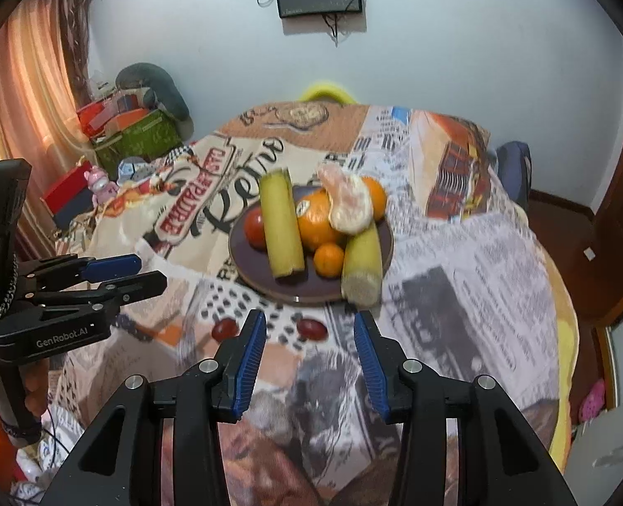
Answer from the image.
Q1. Which is farther from the spot the photo was taken from, point column 237, row 88 or point column 424, row 308?
A1. Point column 237, row 88.

Q2. Which is farther from the spot the photo was taken from, point column 342, row 99 or point column 390, row 240?
A2. Point column 342, row 99.

Q3. Which is farther from the spot the photo was taken from, point column 476, row 91 or point column 494, row 214?
A3. Point column 476, row 91.

